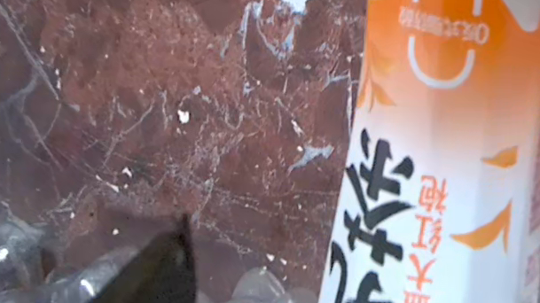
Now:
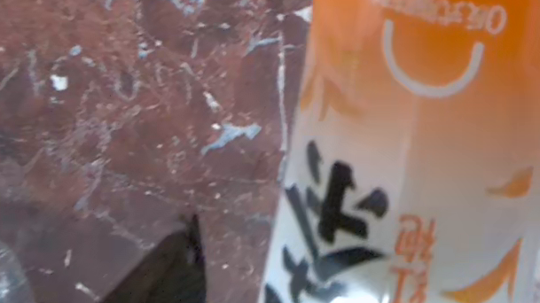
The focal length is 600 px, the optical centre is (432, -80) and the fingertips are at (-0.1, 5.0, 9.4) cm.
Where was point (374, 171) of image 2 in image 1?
[404, 144]
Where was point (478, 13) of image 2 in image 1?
[469, 29]
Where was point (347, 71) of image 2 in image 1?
[386, 74]
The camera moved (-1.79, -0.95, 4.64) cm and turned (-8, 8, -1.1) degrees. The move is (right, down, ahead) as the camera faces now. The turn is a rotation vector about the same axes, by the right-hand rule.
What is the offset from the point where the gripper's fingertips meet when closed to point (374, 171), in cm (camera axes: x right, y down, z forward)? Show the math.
Match in image 1: (404, 144)
Lens distortion: small
Corrected for the turn = (404, 144) rotated by (8, -8, 1.1) degrees = (318, 54)
Disparity in y = 54 - 171 = -117 px
Pixels from centre = 54 - (-80) = 134 px
Depth = (focal length * move down - pixels from centre * move ahead) / disparity = (600 * (-0.95) - 134 * 4.64) / (-117) = (-570 - 621.76) / (-117) = -1191.76 / (-117) = 10.2 cm
Right of the camera: about -1.0 cm
Down from the camera: about 4.0 cm
From the fingertips = (right, down, depth) - fingertips = (-1.0, 4.0, 10.2) - (-0.1, 5.0, 9.4) = (-0.9, -1.0, 0.8) cm
Between the fingers? maybe
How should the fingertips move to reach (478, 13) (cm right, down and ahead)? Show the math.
Match in image 1: (469, 29)
Lens distortion: small
Corrected for the turn = (469, 29) rotated by (8, -8, 1.1) degrees = (384, -56)
Disparity in x = 384 - 478 = -94 px
Pixels from centre = 384 - 432 = -48 px
Depth = (focal length * move right - pixels from centre * move ahead) / disparity = (600 * (-1.79) - (-48) * 4.64) / (-94) = (-1074 - (-222.72)) / (-94) = -851.28 / (-94) = 9.1 cm
Right of the camera = (x - centre x) * depth / focal length = (478 - 432) * 9.1 / 600 = 0.7 cm
Down from the camera = (y - centre y) * depth / focal length = (13 - (-80)) * 9.1 / 600 = 1.4 cm
From the fingertips = (right, down, depth) - fingertips = (0.7, 1.4, 9.1) - (-0.1, 5.0, 9.4) = (0.8, -3.6, -0.3) cm
Between the fingers? no
